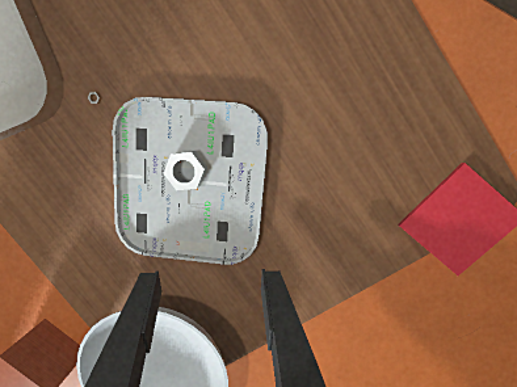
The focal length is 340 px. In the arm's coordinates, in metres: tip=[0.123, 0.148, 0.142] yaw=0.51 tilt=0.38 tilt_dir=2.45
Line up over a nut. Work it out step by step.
Nut: at (175, 173)
Going straight down, the gripper lands at: (246, 198)
Offset right in the image ≈ -0.064 m
Offset up in the image ≈ 0.024 m
Image right, in the arm's axes = (cos(yaw), sin(yaw)) = (cos(0.51), sin(0.51)) = (0.873, 0.488)
Image up, in the arm's axes = (-sin(yaw), cos(yaw)) = (-0.488, 0.873)
Move = offset right · image right + offset up · image up = -0.064 · (0.873, 0.488) + 0.024 · (-0.488, 0.873) = (-0.068, -0.010) m
New position = tip + move = (0.123, 0.148) + (-0.068, -0.010) = (0.055, 0.138) m
Length of the move = √((-0.068)² + (-0.010)²) = 0.069 m
Already lined up (within 0.02 m)? 0.069 ≥ 0.02, so no
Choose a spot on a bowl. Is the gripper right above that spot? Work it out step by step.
Bowl: at (169, 378)
Going straight down, the gripper lands at: (246, 198)
Offset right in the image ≈ -0.086 m
Offset up in the image ≈ -0.203 m
Image right, in the arm's axes = (cos(yaw), sin(yaw)) = (cos(0.51), sin(0.51)) = (0.873, 0.488)
Image up, in the arm's axes = (-sin(yaw), cos(yaw)) = (-0.488, 0.873)
Move = offset right · image right + offset up · image up = -0.086 · (0.873, 0.488) + (-0.203) · (-0.488, 0.873) = (0.024, -0.219) m
New position = tip + move = (0.123, 0.148) + (0.024, -0.219) = (0.147, -0.071) m
Length of the move = √(0.024² + (-0.219)²) = 0.220 m
Lined up (within 0.02 m)? 0.220 ≥ 0.02, so no
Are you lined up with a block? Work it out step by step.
Block: at (30, 370)
Going straight down, the gripper lands at: (246, 198)
Offset right in the image ≈ -0.205 m
Offset up in the image ≈ -0.160 m
Image right, in the arm's axes = (cos(yaw), sin(yaw)) = (cos(0.51), sin(0.51)) = (0.873, 0.488)
Image up, in the arm's axes = (-sin(yaw), cos(yaw)) = (-0.488, 0.873)
Move = offset right · image right + offset up · image up = -0.205 · (0.873, 0.488) + (-0.160) · (-0.488, 0.873) = (-0.101, -0.240) m
New position = tip + move = (0.123, 0.148) + (-0.101, -0.240) = (0.022, -0.092) m
Length of the move = √((-0.101)² + (-0.240)²) = 0.260 m
Lined up (within 0.02 m)? 0.260 ≥ 0.02, so no
